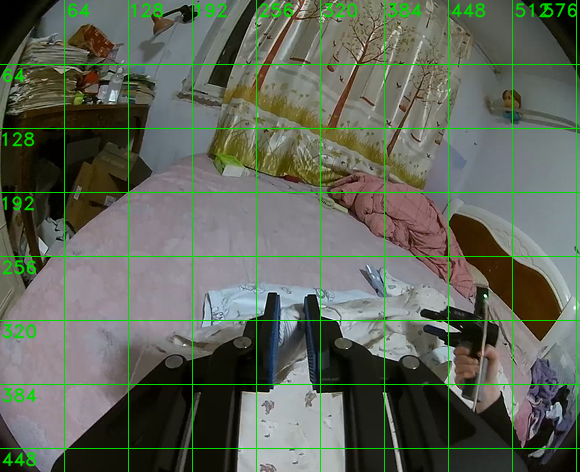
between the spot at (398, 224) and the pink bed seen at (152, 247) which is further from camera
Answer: The spot at (398, 224)
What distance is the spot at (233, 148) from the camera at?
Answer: 1.04 m
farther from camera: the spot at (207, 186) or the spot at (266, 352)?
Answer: The spot at (207, 186)
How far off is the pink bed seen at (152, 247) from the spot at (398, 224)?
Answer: 1.15 m
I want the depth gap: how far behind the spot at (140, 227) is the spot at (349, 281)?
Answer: 0.18 m
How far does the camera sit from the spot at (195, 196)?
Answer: 0.65 m
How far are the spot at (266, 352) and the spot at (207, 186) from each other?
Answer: 0.77 m
